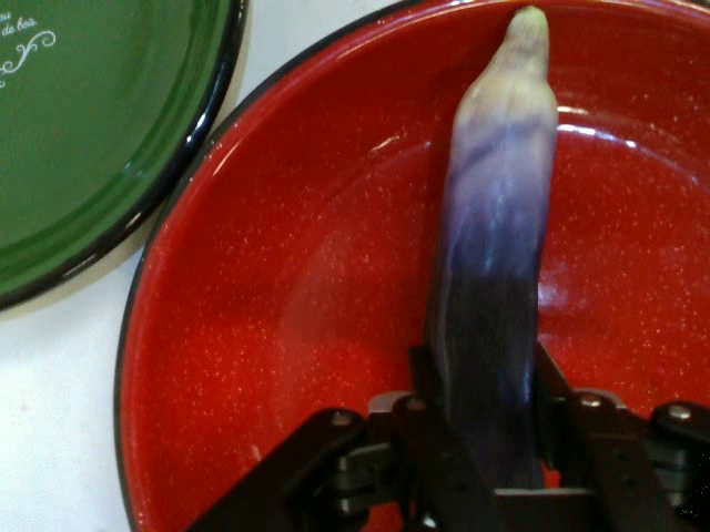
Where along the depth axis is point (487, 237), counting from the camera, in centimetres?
Its depth is about 16.7 centimetres.
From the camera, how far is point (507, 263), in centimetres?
About 16.6 centimetres from the camera.
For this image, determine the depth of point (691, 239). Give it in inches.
Maybe 8.5 inches.
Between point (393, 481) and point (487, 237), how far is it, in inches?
I get 2.6 inches.
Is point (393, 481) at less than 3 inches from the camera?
no
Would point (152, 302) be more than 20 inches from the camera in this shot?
no
